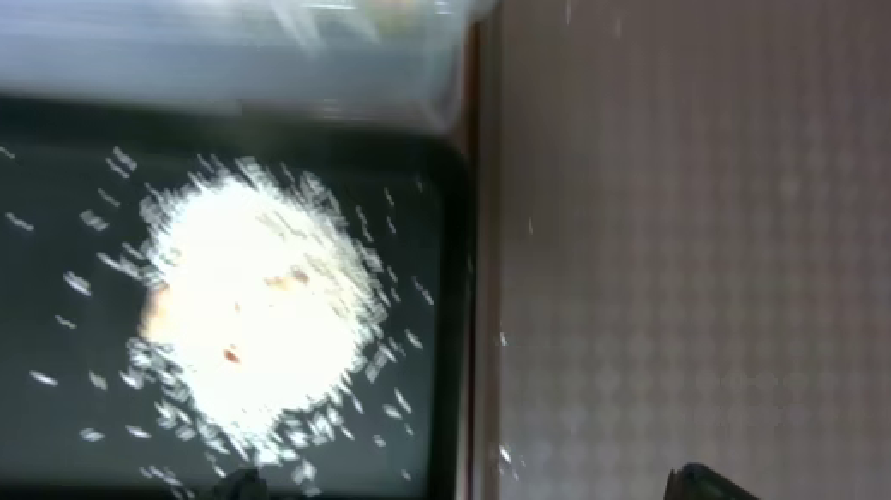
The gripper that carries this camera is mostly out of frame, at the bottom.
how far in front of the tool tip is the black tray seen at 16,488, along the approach ~4.5 inches.
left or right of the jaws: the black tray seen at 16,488 Left.
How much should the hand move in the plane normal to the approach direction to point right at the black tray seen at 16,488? Left: 7.9 inches, then down: 4.5 inches.
